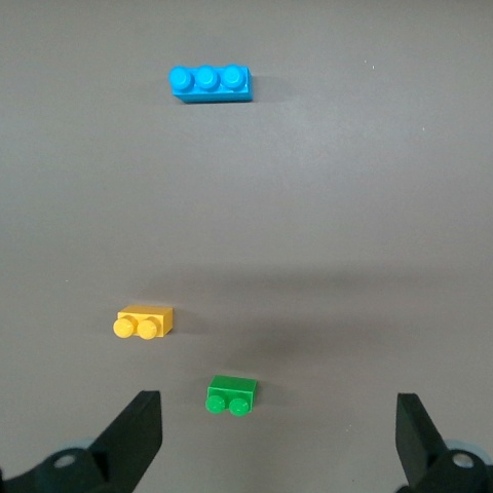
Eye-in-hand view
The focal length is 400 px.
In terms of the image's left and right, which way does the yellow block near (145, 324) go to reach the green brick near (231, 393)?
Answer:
right
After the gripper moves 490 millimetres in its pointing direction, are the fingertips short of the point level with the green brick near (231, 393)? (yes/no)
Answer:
no
